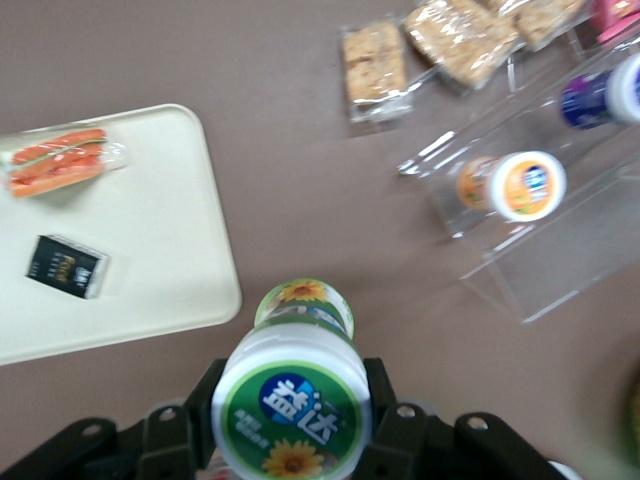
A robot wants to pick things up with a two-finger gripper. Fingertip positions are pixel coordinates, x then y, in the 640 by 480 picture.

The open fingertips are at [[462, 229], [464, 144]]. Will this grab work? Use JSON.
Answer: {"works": false, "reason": "slips"}

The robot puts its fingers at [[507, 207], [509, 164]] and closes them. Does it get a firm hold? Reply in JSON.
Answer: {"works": false, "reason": "too_narrow"}

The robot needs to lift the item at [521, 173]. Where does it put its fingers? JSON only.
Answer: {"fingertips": [[503, 230], [514, 140]]}

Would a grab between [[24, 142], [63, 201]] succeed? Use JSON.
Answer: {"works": true}

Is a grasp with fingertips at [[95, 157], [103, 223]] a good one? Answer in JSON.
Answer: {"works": false, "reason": "misses"}

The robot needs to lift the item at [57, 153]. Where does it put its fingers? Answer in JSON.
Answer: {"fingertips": [[46, 135], [78, 193]]}

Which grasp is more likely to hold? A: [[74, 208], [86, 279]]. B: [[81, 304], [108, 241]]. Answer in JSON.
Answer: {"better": "B", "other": "finger_hits_object"}

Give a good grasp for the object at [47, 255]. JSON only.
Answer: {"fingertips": [[46, 287], [73, 227]]}

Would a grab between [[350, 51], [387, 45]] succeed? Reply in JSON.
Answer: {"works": false, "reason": "too_narrow"}

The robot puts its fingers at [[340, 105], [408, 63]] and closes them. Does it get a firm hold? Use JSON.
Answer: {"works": true}

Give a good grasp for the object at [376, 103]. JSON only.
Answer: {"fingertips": [[336, 75], [408, 65]]}

